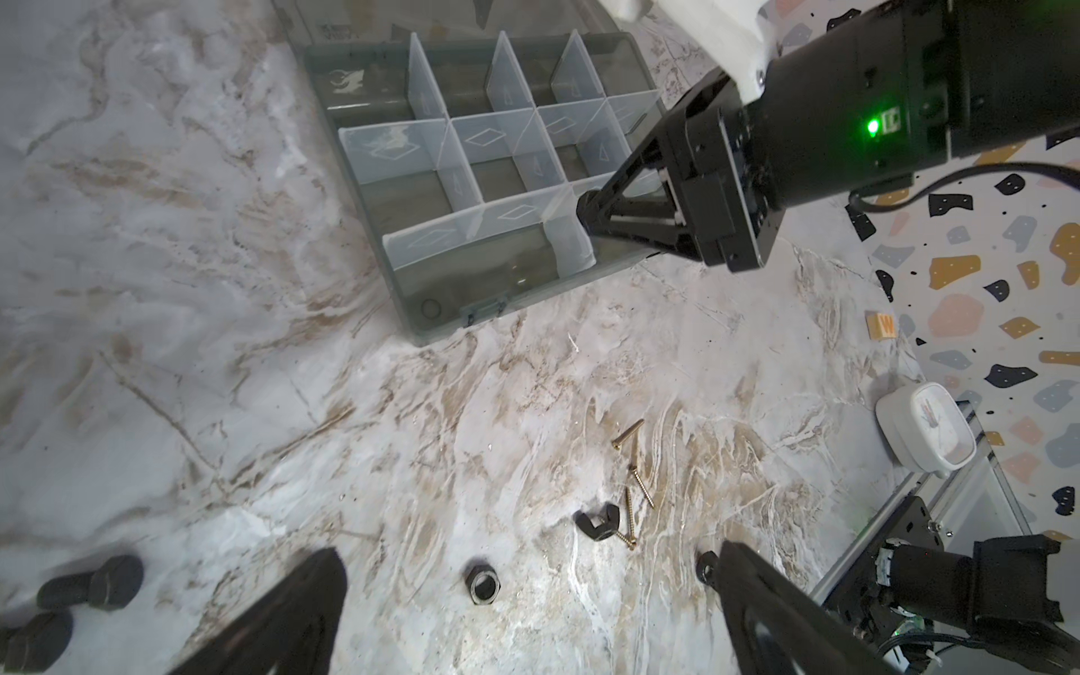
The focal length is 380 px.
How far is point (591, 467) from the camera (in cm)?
31.6
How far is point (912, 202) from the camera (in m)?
0.523
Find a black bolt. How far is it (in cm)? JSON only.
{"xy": [107, 589], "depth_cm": 18.7}
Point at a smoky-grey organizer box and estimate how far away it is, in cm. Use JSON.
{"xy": [478, 134], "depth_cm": 29.3}
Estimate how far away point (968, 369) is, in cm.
53.9
